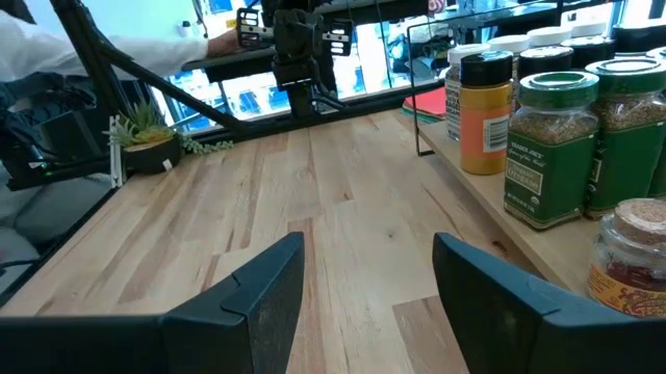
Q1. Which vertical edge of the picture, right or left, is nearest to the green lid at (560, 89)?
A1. right

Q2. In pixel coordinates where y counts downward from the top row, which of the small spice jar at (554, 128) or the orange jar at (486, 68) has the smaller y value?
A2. the orange jar

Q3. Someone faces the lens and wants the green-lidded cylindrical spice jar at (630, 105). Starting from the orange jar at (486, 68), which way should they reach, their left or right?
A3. left

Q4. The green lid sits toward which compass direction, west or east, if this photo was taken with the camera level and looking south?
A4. west

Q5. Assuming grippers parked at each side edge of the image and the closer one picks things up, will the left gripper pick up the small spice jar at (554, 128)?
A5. no

